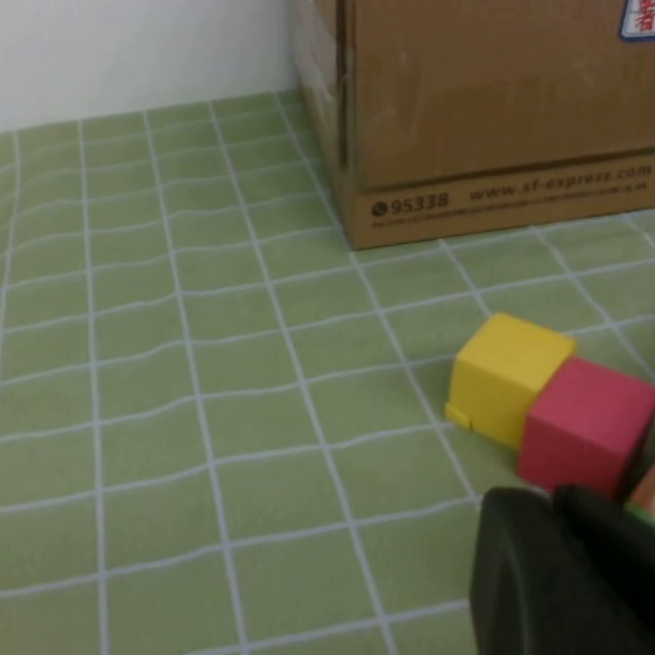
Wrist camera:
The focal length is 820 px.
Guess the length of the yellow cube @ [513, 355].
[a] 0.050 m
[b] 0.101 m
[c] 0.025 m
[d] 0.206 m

a

